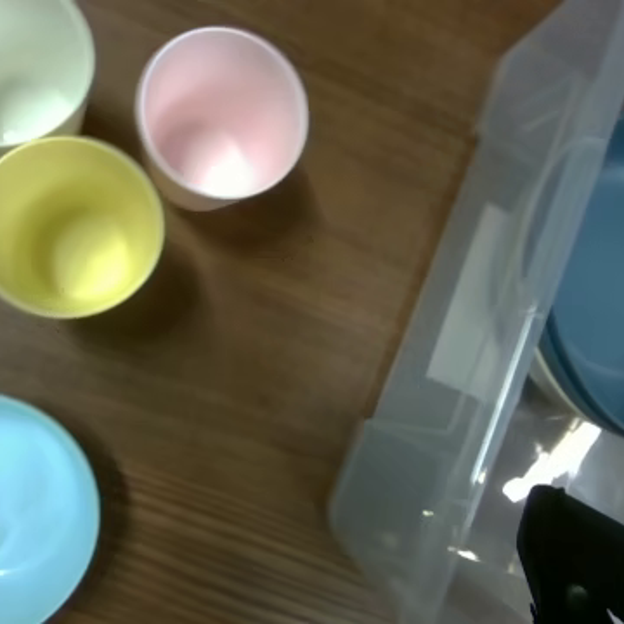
If the robot clears objects from right to left in the image, which does it pick first, the yellow cup at (66, 214) or the pink cup at (221, 111)?
(a) the yellow cup
(b) the pink cup
Answer:
(b)
Is it wrong to say the yellow cup at (66, 214) isn't to the right of the pink cup at (221, 111)?
(a) yes
(b) no
Answer:
(b)
If pixel rows were numbered from the bottom of the photo upward, which of the pink cup at (221, 111) or the yellow cup at (66, 214) would sit on a higher-numbered row?
(a) the yellow cup
(b) the pink cup
Answer:
(b)
